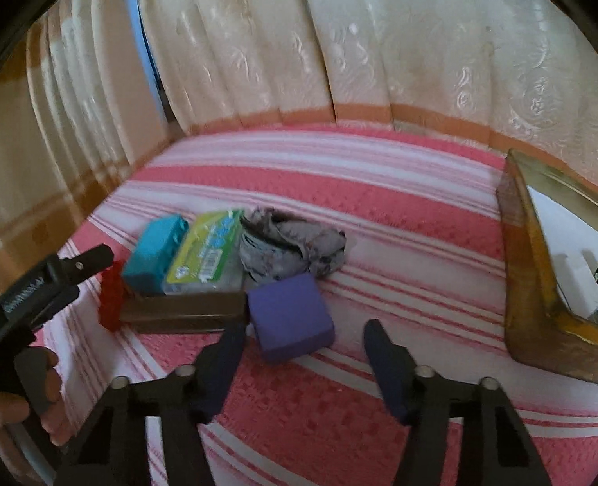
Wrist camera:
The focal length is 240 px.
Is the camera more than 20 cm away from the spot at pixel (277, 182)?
yes
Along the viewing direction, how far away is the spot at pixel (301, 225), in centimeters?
14.9 cm.
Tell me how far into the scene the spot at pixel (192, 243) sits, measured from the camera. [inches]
Close to 6.5 in.
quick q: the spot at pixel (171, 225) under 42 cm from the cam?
yes
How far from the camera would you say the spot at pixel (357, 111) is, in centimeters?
It's 32.1 cm away.
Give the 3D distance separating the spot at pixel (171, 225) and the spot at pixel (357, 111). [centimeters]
approx 30.4 cm
